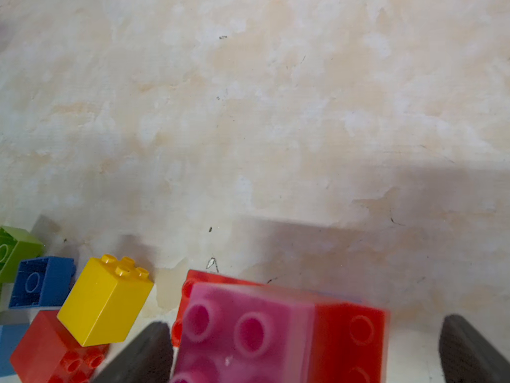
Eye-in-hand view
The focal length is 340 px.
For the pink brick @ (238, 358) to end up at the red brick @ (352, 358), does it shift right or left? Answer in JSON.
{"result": "right"}
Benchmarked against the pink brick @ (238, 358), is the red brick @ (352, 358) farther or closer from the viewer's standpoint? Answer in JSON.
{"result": "farther"}
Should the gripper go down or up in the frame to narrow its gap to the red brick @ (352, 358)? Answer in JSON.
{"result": "down"}
